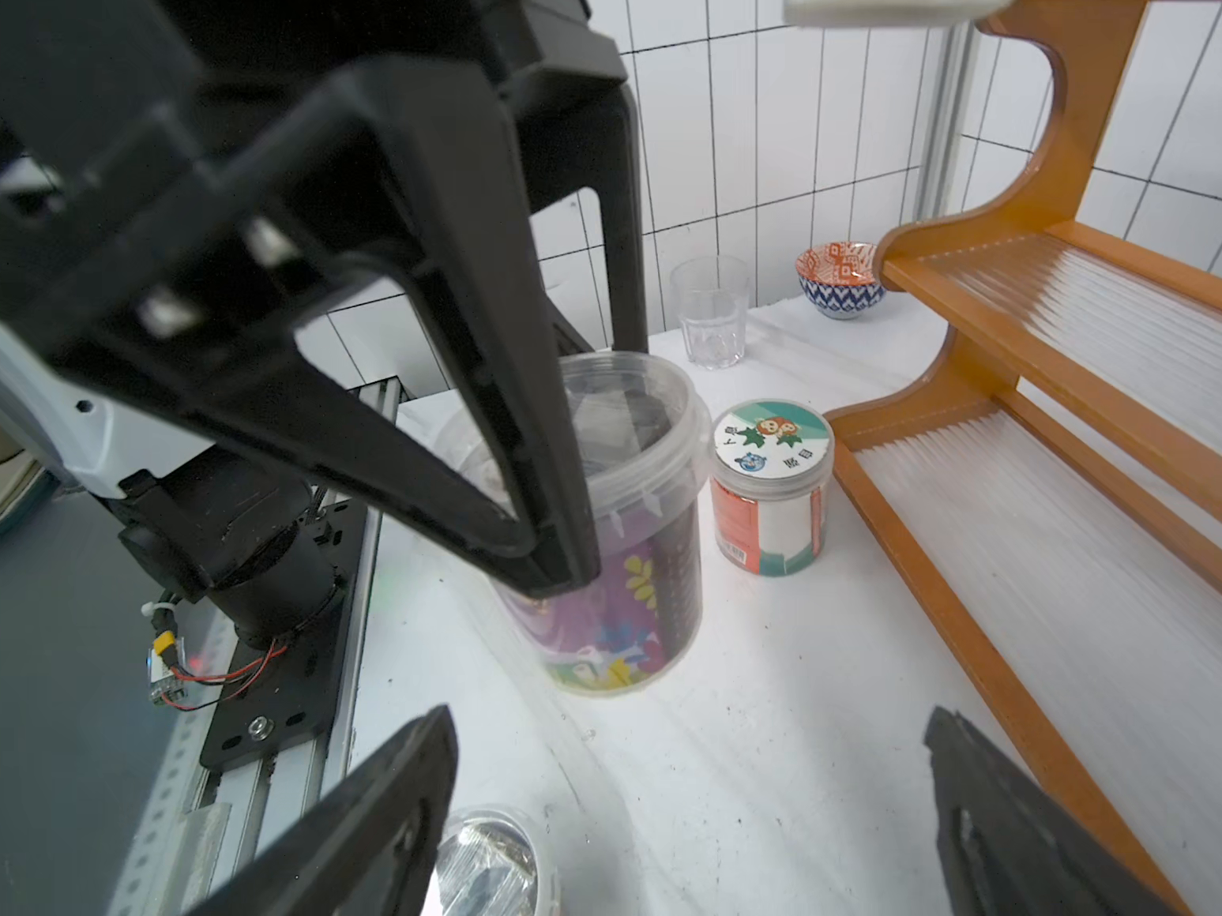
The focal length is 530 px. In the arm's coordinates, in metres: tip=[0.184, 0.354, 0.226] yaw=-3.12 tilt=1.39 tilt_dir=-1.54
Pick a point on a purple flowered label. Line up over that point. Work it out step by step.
Purple flowered label: pixel (647, 591)
Spot straight below the gripper: below the image
Gap right in the image ≈ -0.010 m
Gap up in the image ≈ 0.033 m
Image right, in the arm's axes = (cos(yaw), sin(yaw)) = (cos(-3.12), sin(-3.12)) = (-1.000, -0.022)
Image up, in the arm's axes = (-sin(yaw), cos(yaw)) = (0.022, -1.000)
Move = gap right × image right + gap up × image up = -0.010 × (-1.000, -0.022) + 0.033 × (0.022, -1.000) = (0.011, -0.033) m
New position = tip + move = (0.184, 0.354) + (0.011, -0.033) = (0.195, 0.321) m
Distance to move = √(0.011² + (-0.033)²) = 0.035 m
Already lined up (within 0.02 m)? 0.035 ≥ 0.02, so no
